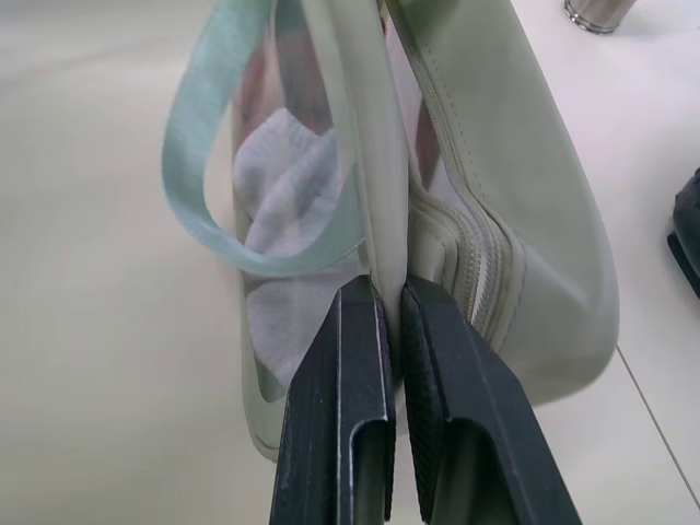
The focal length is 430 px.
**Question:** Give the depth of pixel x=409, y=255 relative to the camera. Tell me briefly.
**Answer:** Relative to the camera, pixel x=409, y=255 sits at a depth of 9.9cm.

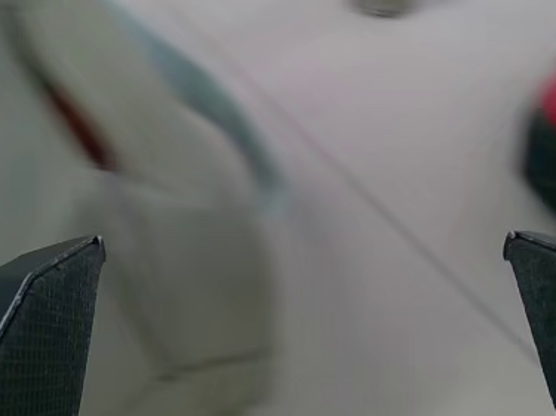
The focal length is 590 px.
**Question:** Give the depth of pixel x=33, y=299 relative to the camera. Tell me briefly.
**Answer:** Relative to the camera, pixel x=33, y=299 sits at a depth of 7.2cm.

